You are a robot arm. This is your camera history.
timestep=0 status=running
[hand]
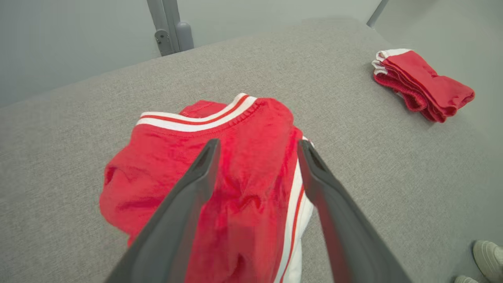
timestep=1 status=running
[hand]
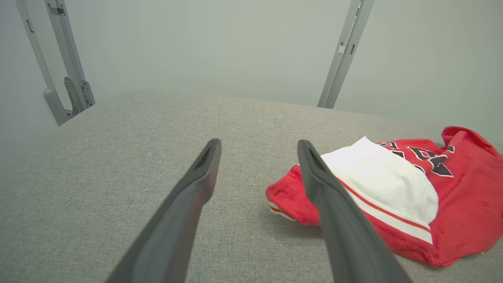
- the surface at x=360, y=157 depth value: 0.235 meters
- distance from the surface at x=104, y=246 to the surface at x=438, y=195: 0.362 meters
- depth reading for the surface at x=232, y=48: 0.689 meters
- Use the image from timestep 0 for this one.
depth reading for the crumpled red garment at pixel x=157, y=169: 0.143 meters
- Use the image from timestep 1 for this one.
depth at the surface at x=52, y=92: 0.638 meters
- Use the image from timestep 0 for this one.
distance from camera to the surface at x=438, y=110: 0.293 meters
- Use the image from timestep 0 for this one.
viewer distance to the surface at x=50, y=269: 0.158 meters
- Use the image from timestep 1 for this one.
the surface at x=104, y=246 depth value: 0.166 meters
